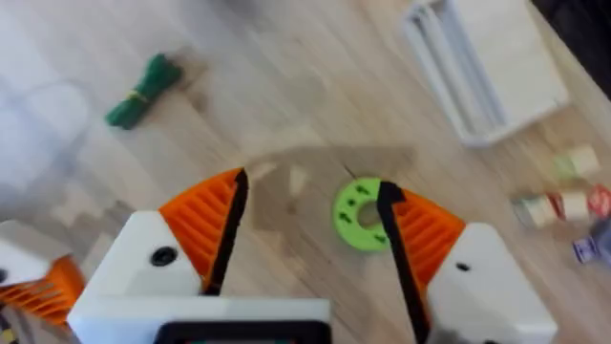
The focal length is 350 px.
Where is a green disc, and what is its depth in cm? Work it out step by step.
Position in the image: (366, 237)
Edges: (353, 181), (363, 251)
Apparent size = √((363 − 353)² + (251 − 181)²) = 71 px
Actual size ≈ 8.4 cm
Distance from the camera = focal length × actual size ÷ apparent size = 350 × 8.4 ÷ 71 = 41.4 cm
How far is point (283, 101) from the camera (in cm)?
42.5
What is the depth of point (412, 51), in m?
0.435
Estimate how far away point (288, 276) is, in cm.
43.0
